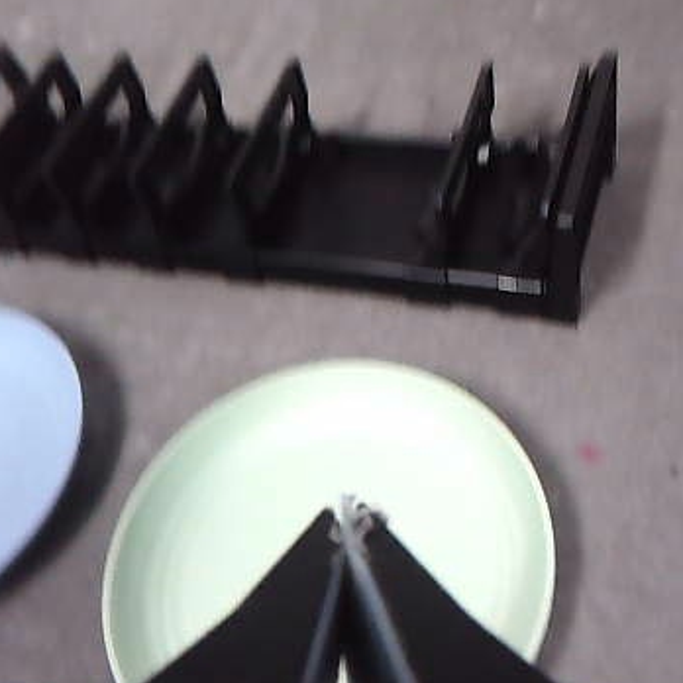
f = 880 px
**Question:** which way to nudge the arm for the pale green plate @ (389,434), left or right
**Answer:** right

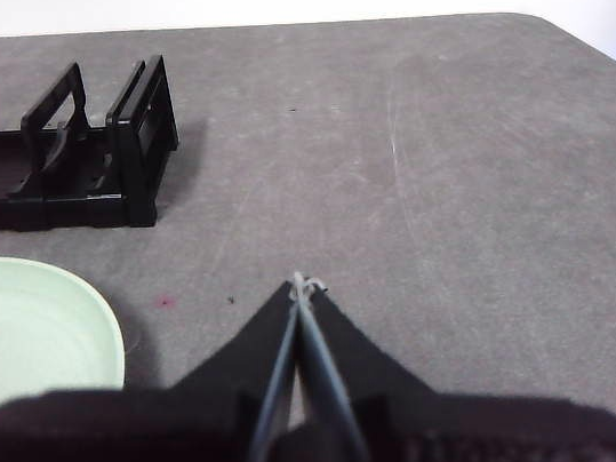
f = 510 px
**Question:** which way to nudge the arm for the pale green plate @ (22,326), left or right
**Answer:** left

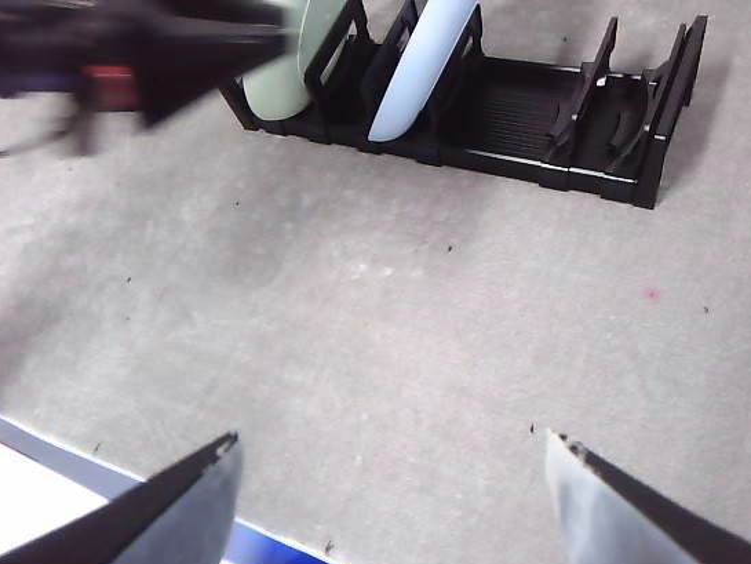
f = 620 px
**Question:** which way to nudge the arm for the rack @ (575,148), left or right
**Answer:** right

